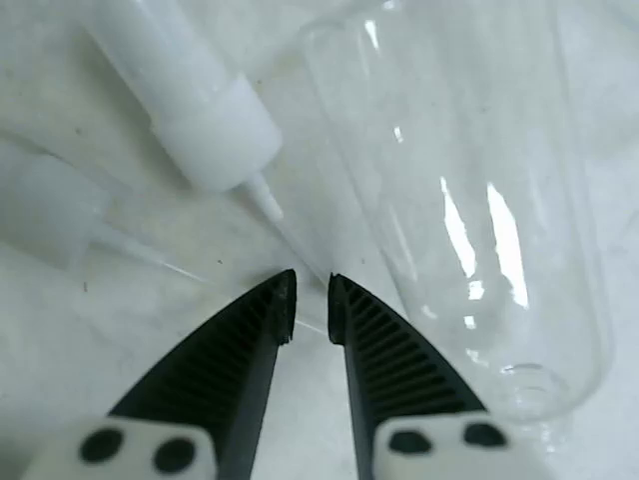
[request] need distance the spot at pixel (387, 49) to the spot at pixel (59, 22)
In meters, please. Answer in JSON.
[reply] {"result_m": 0.08}
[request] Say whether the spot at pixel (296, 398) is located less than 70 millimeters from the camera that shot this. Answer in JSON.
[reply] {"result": false}
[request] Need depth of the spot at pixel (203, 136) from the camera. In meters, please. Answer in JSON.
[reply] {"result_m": 0.11}
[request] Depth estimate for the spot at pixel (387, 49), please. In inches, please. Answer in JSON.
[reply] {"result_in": 5}
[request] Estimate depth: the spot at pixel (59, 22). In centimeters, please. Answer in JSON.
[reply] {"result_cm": 11}
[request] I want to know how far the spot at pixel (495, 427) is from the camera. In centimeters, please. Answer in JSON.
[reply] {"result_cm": 8}
